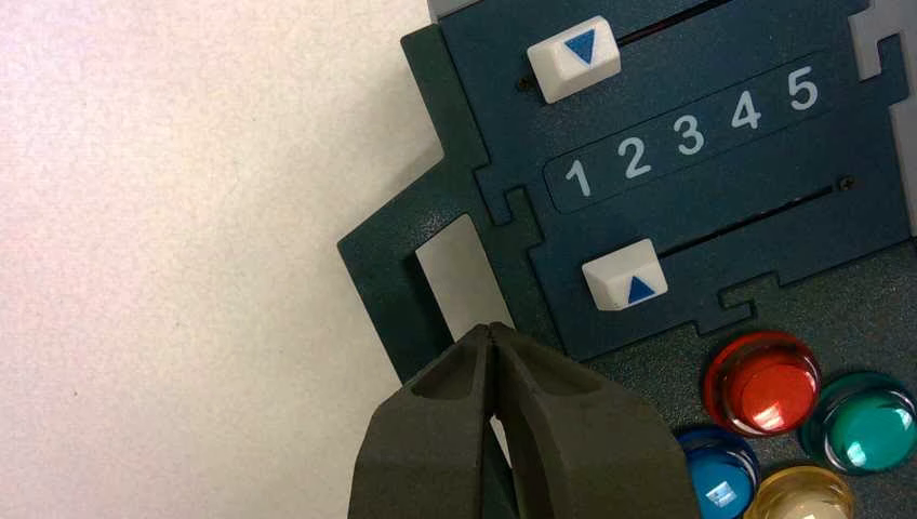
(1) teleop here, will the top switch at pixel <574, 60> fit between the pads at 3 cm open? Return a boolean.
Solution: True
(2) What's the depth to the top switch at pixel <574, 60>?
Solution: 102 mm
